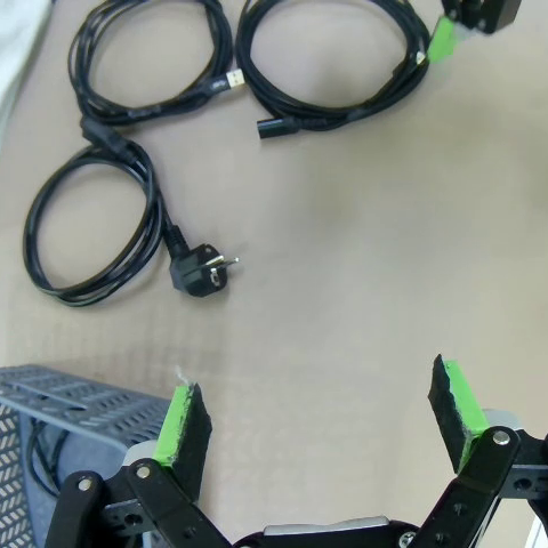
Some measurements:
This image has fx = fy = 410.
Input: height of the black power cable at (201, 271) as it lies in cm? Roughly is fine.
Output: 3
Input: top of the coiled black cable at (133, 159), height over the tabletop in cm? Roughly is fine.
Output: 2
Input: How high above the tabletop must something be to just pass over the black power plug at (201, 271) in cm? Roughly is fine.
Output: 3
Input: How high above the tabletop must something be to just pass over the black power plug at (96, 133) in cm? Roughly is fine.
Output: 4
